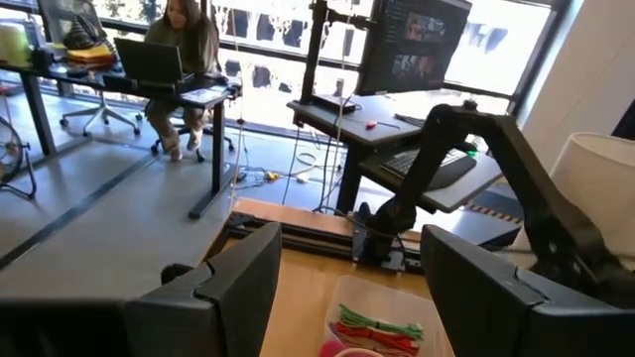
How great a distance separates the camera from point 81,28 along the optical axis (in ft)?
6.95

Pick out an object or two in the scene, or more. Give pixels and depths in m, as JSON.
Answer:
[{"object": "desk", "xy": [203, 96], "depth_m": 1.893}]

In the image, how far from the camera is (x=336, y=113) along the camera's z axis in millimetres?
1287

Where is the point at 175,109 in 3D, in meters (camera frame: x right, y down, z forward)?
(-1.102, -0.548, 2.422)

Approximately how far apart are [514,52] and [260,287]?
3.77m

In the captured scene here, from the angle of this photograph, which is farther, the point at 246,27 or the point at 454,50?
the point at 246,27

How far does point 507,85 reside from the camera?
3.23 metres

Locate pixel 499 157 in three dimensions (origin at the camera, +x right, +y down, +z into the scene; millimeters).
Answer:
(264, -36, 471)

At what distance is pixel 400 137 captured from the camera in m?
1.23

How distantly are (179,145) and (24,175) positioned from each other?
1030mm

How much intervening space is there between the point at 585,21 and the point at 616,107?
830 millimetres

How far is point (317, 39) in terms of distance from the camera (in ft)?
4.08

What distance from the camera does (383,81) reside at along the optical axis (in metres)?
1.15

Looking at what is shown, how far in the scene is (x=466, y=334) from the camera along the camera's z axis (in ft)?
0.26

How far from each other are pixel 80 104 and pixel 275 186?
2.46m

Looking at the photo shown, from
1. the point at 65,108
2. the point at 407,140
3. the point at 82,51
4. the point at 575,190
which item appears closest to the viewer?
the point at 575,190

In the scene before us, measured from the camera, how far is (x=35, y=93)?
7.053ft

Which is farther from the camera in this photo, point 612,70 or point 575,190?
point 612,70
